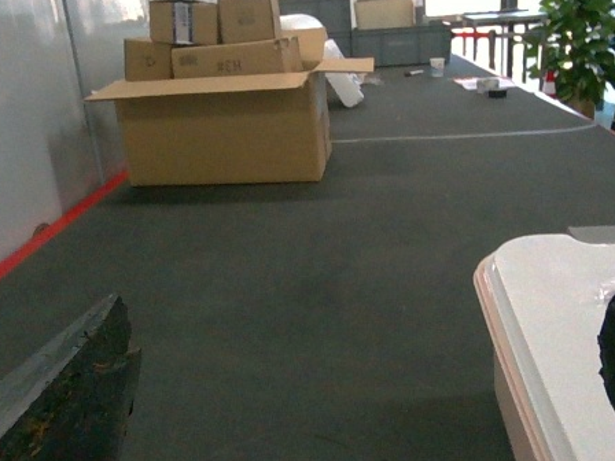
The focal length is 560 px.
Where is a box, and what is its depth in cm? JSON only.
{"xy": [179, 22], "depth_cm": 123.5}
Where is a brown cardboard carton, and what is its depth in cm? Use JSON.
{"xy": [146, 56], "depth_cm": 125.8}
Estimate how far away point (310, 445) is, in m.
0.517
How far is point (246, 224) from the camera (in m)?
1.051
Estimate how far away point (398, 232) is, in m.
0.965
